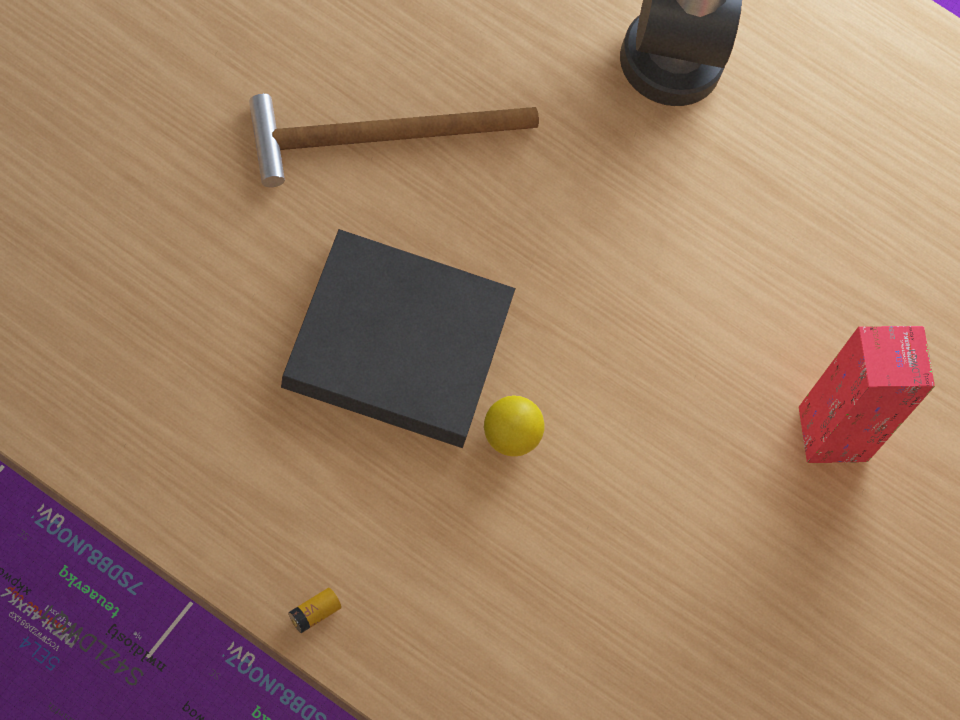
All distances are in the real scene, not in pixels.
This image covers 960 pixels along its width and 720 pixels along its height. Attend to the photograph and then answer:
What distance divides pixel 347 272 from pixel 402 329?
9.2 centimetres

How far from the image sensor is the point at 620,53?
7.829 feet

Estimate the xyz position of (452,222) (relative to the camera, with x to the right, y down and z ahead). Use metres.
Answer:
(-0.032, -0.160, 2.265)

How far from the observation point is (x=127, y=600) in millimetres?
2738

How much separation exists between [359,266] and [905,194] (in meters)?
0.685

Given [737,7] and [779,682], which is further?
[737,7]

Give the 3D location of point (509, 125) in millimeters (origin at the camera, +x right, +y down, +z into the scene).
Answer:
(35, -278, 2307)

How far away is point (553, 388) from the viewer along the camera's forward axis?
2.196 m

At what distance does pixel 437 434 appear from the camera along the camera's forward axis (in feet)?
7.007

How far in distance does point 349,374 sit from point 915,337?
607 mm

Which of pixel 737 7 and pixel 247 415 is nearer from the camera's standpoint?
pixel 247 415

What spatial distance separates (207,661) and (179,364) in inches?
28.02

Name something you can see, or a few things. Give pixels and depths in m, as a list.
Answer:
- battery (315, 610): 2.024 m
- box (398, 338): 2.156 m

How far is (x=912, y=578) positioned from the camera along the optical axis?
216.2 cm

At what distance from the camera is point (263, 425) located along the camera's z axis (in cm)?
212.8

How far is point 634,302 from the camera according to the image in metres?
2.255

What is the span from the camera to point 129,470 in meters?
2.085
